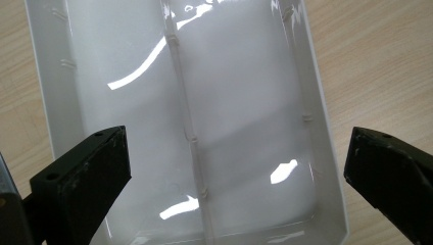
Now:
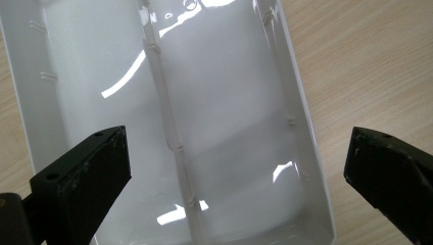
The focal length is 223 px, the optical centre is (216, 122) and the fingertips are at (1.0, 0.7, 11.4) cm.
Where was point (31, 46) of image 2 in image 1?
[53, 33]
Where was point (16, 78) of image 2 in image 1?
[40, 64]
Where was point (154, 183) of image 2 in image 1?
[168, 173]
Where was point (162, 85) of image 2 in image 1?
[178, 77]
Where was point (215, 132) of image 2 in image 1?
[230, 125]
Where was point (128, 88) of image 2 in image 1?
[143, 79]
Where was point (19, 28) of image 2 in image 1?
[43, 15]
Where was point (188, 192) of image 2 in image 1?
[201, 183]
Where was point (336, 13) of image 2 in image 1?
[356, 12]
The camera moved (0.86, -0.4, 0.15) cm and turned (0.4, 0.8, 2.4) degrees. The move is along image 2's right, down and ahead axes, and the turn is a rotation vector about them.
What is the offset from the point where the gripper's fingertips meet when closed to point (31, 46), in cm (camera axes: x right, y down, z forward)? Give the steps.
In image 1: (53, 33)
Lens distortion: small
Without the rotation = (53, 33) rotated by (-0.4, -0.8, -2.4) degrees = (45, 41)
Parallax in x = 45 − 31 = 14 px
Pixels from centre = 45 − 216 = -171 px
Depth = (focal length × move right − pixels from centre × move ahead) ÷ parallax = (223 × 0.86 − (-171) × 0.15) ÷ 14 = (191.78 − (-25.65)) ÷ 14 = 217.43 ÷ 14 = 15.5 cm
Right of the camera ≈ -13.1 cm
Down from the camera ≈ -5.4 cm
Offset = (right, down, depth) − fingertips = (-13.1, -5.4, 15.5) − (1.0, 0.7, 11.4) = (-14.1, -6.1, 4.1) cm
Would closing now pinch that exact spot? no
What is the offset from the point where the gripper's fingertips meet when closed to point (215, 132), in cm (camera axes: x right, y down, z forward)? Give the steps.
In image 1: (230, 125)
Lens distortion: small
Without the rotation = (230, 125) rotated by (-0.4, -0.8, -2.4) degrees = (227, 126)
Parallax in x = 227 − 215 = 12 px
Pixels from centre = 227 − 216 = 11 px
Depth = (focal length × move right − pixels from centre × move ahead) ÷ parallax = (223 × 0.86 − 11 × 0.15) ÷ 12 = (191.78 − 1.65) ÷ 12 = 190.13 ÷ 12 = 15.8 cm
Right of the camera = (x − centre x) × depth ÷ focal length = (215 − 216) × 15.8 ÷ 223 = -0.1 cm
Down from the camera = (y − centre y) × depth ÷ focal length = (132 − 122) × 15.8 ÷ 223 = 0.7 cm
Offset = (right, down, depth) − fingertips = (-0.1, 0.7, 15.8) − (1.0, 0.7, 11.4) = (-1.1, 0.0, 4.4) cm
Would closing now pinch that exact spot? no
